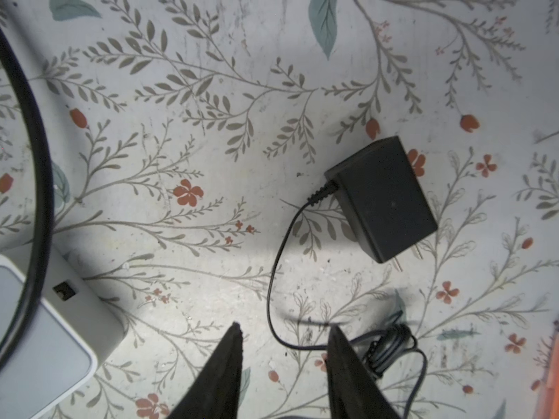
- Depth of the small dark port at x=64, y=290 from the viewer? Roughly is fine. Reply in plain English.
- The small dark port at x=64, y=290 appears at a camera distance of 5 in.
- How far from the camera would you say the spot at x=32, y=135 is? Roughly is fine. Reply in plain English.
- The depth at the spot at x=32, y=135 is 4 in.
- Is the spot at x=410, y=108 set back farther from the camera than the spot at x=514, y=377? Answer yes or no.
- No.
- Find the distance between the spot at x=432, y=261 and the camera. Roughly is fine. Reply in plain English.
- The distance from the camera to the spot at x=432, y=261 is 6 in.
- Range to the spot at x=338, y=347? Roughly is fine. Reply in plain English.
- Measured from the camera, the spot at x=338, y=347 is 3 in away.
- How much distance separates the camera from the spot at x=548, y=158? Roughly is fine. Reply in plain English.
- Measured from the camera, the spot at x=548, y=158 is 5 in away.
- Compute the depth of the spot at x=549, y=254 in camera coordinates. Roughly is fine. Reply in plain English.
- In camera coordinates, the spot at x=549, y=254 has a depth of 6 in.
- What is the true 3D distance from the spot at x=432, y=261 to the small dark port at x=64, y=290? Roughly is fine. Reply in plain English.
- The Euclidean distance from the spot at x=432, y=261 to the small dark port at x=64, y=290 measures 8 in.
